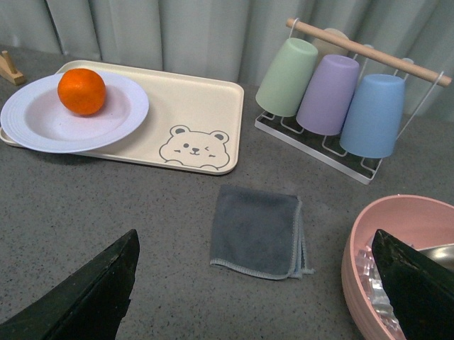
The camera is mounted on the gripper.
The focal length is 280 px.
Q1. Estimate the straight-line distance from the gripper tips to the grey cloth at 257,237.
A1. approx. 28.0cm

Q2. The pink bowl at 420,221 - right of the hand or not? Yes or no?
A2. yes

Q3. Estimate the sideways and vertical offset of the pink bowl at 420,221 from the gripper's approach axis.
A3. 22.9cm to the right / 15.4cm down

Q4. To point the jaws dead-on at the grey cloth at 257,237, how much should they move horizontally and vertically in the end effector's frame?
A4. 3.1cm to the right / 18.9cm down

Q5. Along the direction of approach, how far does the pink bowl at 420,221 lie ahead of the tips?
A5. approx. 19.5cm

